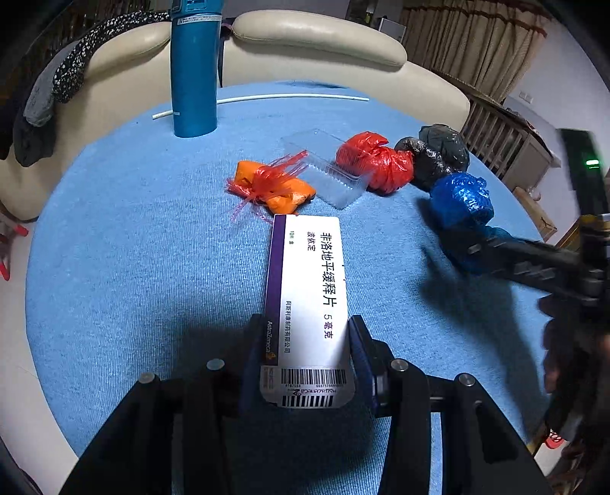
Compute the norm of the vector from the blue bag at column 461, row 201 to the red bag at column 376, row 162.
about 89 mm
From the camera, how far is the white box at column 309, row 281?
about 130 mm
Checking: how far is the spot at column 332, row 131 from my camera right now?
about 322 mm
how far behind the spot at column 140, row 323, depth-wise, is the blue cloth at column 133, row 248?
about 30 mm
